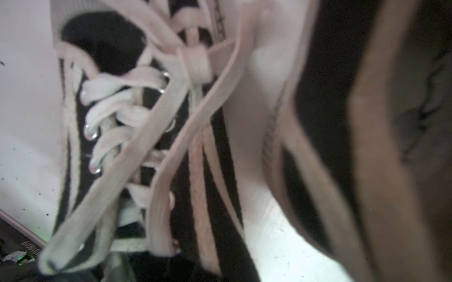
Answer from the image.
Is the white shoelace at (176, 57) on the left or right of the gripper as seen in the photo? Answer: left
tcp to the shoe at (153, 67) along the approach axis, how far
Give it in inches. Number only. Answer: 0.4
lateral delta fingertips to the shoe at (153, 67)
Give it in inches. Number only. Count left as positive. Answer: 1.1
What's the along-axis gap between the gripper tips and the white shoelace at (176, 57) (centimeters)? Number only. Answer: 0.8
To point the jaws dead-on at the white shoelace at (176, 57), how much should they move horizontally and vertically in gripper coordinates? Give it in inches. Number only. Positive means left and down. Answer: [0.7, -3.4]
